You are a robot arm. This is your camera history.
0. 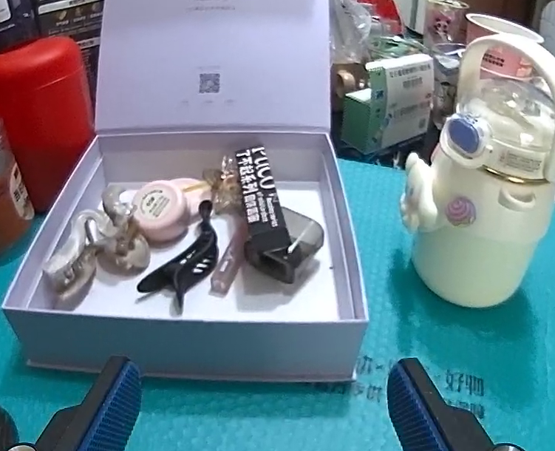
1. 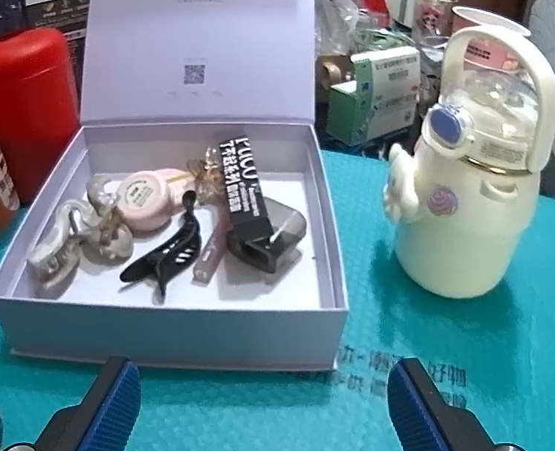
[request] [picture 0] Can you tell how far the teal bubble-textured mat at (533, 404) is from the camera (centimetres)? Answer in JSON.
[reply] {"value_cm": 25.6}
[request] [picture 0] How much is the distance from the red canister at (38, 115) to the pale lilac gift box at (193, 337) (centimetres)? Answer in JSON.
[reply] {"value_cm": 24.4}
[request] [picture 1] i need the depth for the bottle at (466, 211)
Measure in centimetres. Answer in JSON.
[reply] {"value_cm": 27.0}
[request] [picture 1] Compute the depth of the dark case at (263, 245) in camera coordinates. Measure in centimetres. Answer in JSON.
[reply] {"value_cm": 31.9}
